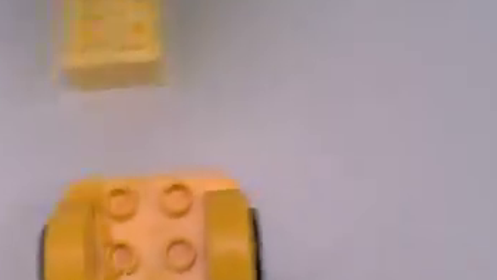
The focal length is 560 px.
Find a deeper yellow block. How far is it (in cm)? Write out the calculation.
Pixel: (112, 36)
Endpoints: (63, 28), (159, 24)
Apparent span = sqrt((159 - 63)^2 + (28 - 24)^2) = 96 px
True span ≈ 3.1 cm
Distance from the camera = focal length * true span / apparent span = 560 * 3.1 / 96 = 18.1 cm
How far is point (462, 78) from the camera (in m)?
0.186
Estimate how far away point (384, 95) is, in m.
0.186
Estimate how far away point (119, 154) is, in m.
0.186
